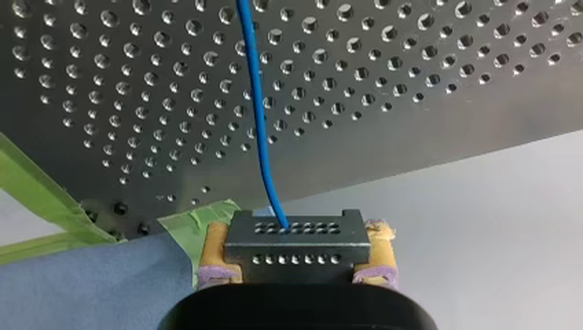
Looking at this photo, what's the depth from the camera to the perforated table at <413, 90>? Close to 0.261 meters.
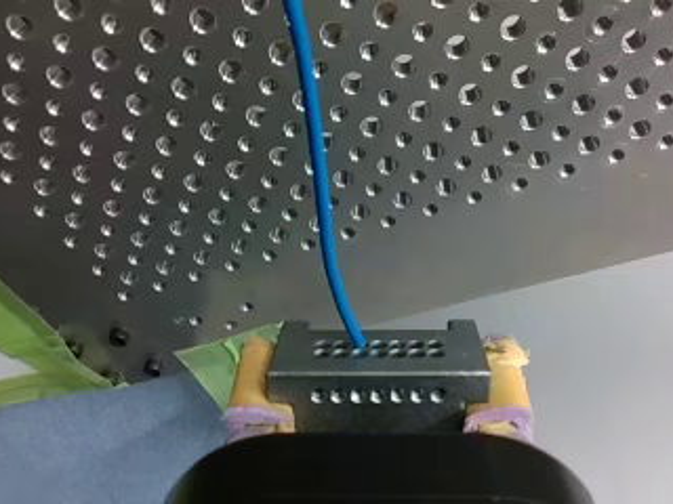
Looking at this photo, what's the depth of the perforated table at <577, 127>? Close to 0.251 meters.
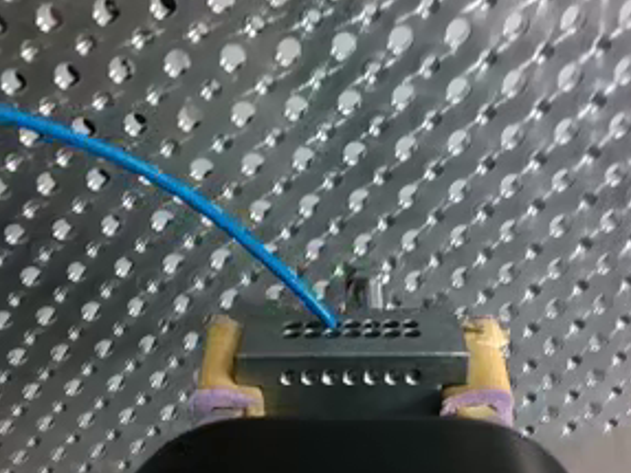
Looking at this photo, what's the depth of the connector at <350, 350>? Close to 0.115 meters.
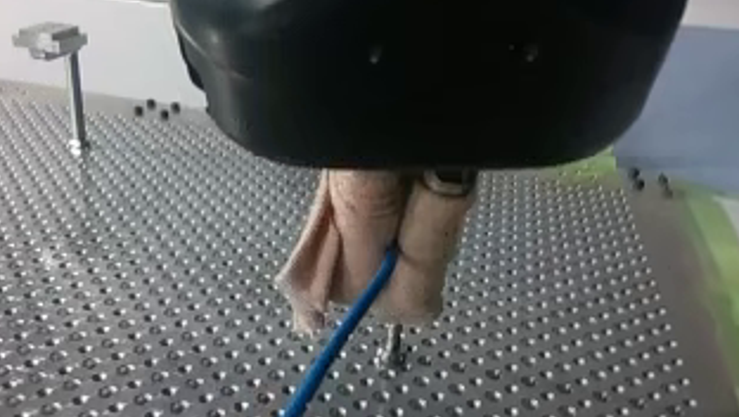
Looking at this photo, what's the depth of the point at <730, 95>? Close to 0.955 meters.
